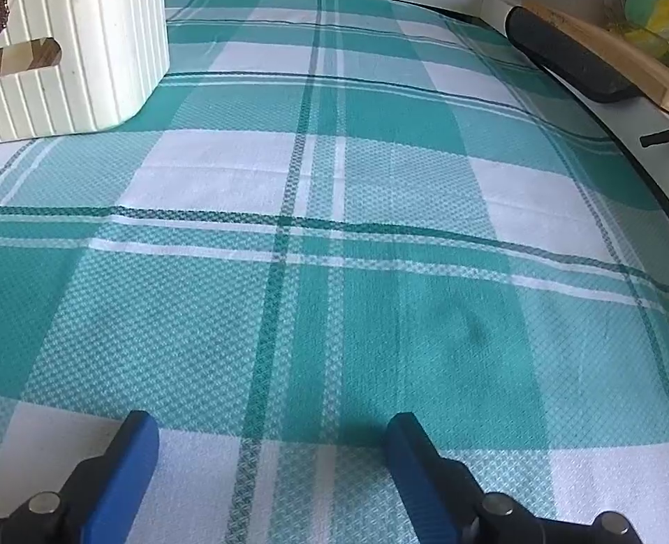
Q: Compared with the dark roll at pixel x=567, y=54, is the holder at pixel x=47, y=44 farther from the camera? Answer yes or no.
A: no
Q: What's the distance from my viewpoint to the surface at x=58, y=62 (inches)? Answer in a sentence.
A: Relative to the camera, the surface at x=58, y=62 sits at a depth of 7.2 in.
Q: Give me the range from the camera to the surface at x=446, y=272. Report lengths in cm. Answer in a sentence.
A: In camera coordinates, the surface at x=446, y=272 has a depth of 17.2 cm.
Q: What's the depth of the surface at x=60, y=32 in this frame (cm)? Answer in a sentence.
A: The surface at x=60, y=32 is at a depth of 17.0 cm.
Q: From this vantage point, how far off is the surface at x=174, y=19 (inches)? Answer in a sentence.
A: Measured from the camera, the surface at x=174, y=19 is 16.3 in away.
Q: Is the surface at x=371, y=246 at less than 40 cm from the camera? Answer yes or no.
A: yes
